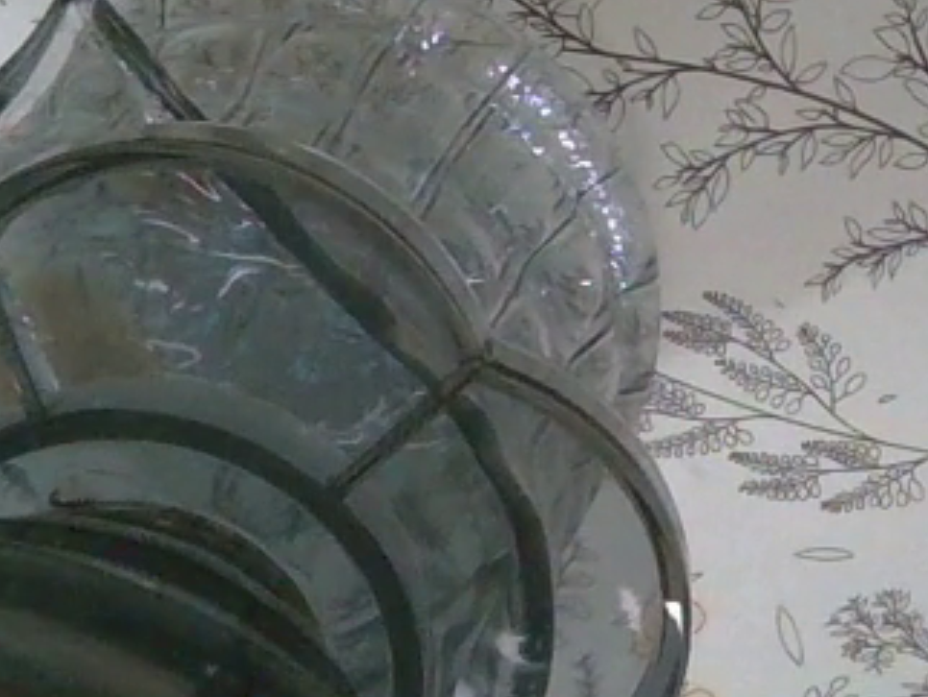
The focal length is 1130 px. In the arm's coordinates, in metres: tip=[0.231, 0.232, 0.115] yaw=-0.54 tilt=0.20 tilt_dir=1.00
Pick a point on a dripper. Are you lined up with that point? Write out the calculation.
Dripper: pixel (200, 387)
Spot straight below the gripper: (551, 279)
Gap right in the picture ≈ -0.030 m
Gap up in the picture ≈ 0.021 m (as if seen from straight overhead; perspective puts the point's pixel below the landing spot)
Picture right, in the arm's axes = (cos(yaw), sin(yaw)) = (cos(-0.54), sin(-0.54)) = (0.858, -0.514)
Picture up, in the arm's axes = (-sin(yaw), cos(yaw)) = (0.514, 0.858)
Move = gap right * picture right + gap up * picture up = -0.030 * (0.858, -0.514) + 0.021 * (0.514, 0.858) = (-0.015, 0.033) m
Target = tip + move = (0.231, 0.232) + (-0.015, 0.033) = (0.216, 0.265) m
Distance to move = sqrt((-0.015)^2 + 0.033^2) = 0.036 m
Lined up (within 0.02 m)? 0.036 >= 0.02, so no
